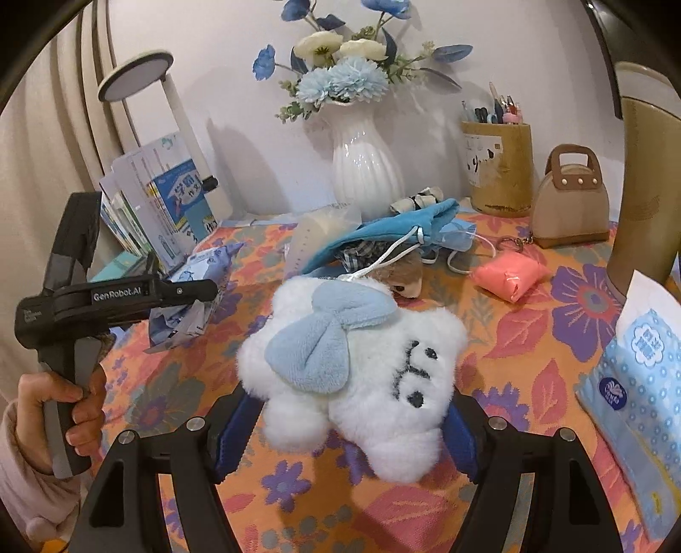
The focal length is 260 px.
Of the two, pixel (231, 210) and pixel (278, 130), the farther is pixel (231, 210).
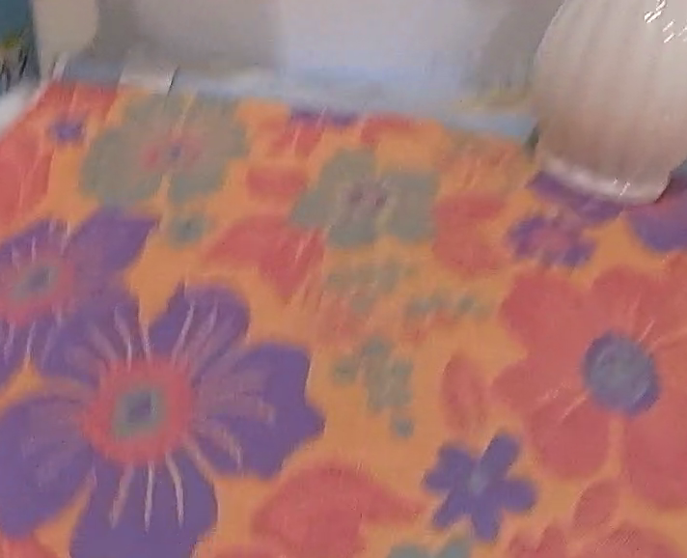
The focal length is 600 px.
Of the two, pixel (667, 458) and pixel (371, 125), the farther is pixel (371, 125).
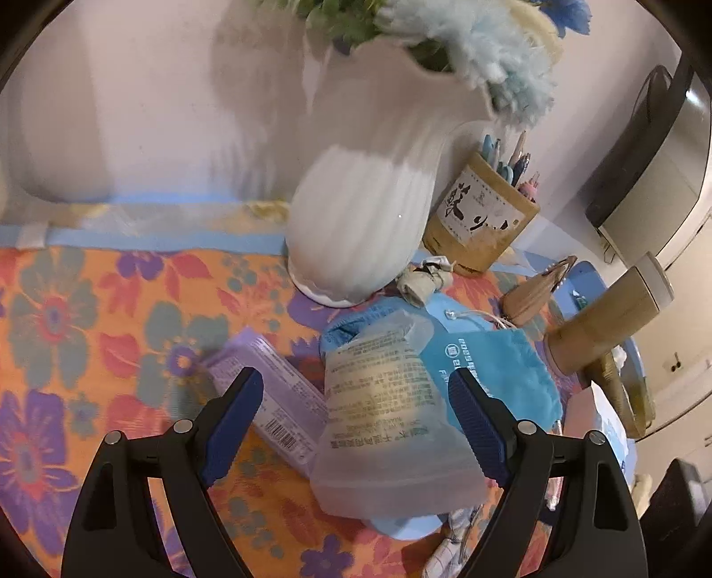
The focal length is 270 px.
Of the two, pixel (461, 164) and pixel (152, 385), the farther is pixel (461, 164).
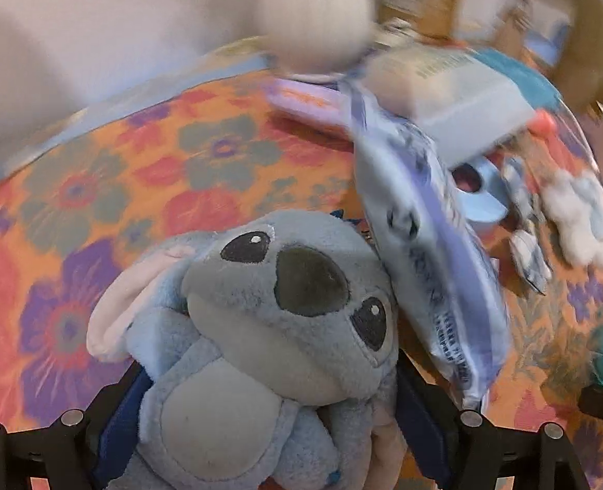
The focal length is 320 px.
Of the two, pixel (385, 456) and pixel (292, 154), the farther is pixel (292, 154).
